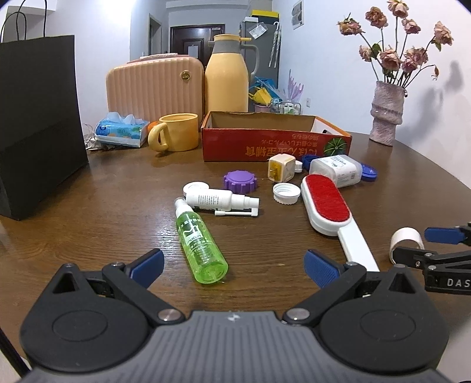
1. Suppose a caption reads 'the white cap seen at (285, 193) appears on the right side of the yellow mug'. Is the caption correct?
Yes
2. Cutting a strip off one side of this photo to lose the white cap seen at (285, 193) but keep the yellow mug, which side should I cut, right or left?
Right
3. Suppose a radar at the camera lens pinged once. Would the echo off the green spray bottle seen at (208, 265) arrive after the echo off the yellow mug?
No
